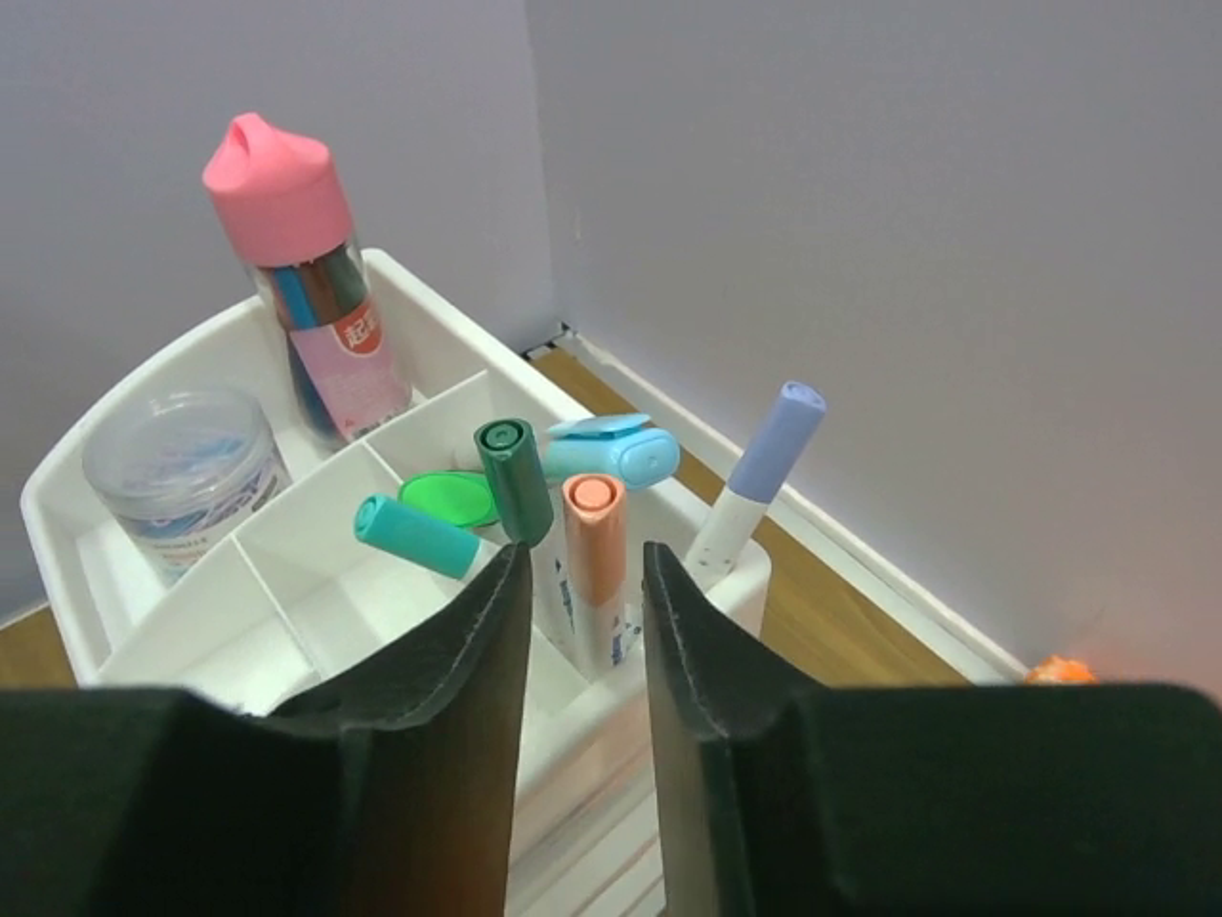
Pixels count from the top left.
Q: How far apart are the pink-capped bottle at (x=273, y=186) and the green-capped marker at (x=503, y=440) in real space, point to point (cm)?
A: 14.4
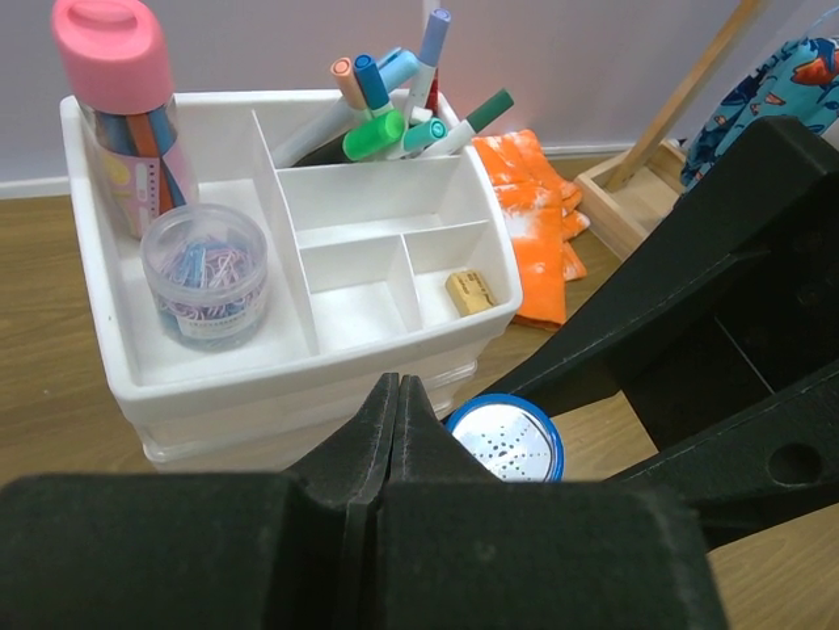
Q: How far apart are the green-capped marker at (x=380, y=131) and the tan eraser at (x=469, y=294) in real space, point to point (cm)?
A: 11.4
